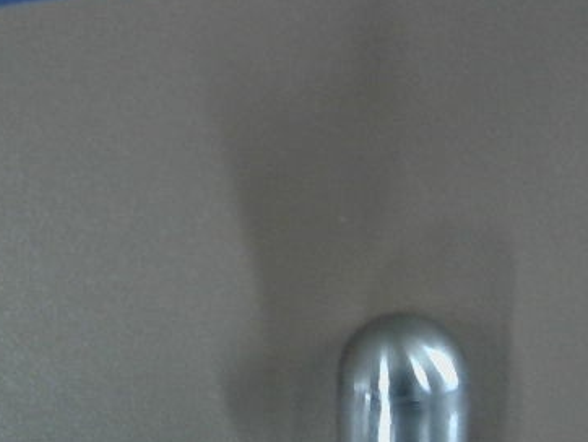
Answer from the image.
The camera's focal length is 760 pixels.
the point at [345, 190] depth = 14.1 cm.
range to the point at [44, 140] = 13.8 cm.
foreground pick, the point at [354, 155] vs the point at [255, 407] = The point at [354, 155].
